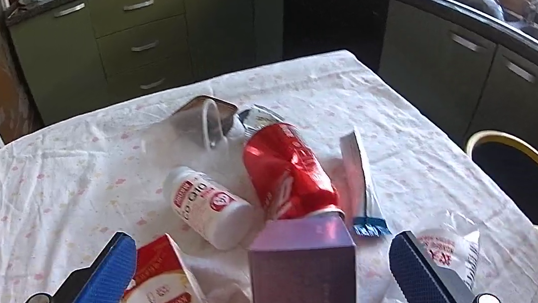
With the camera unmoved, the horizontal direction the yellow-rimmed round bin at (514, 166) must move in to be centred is left.
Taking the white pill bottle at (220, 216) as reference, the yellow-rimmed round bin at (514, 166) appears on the right side in the photo.
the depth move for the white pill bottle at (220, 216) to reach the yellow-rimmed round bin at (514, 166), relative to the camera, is farther
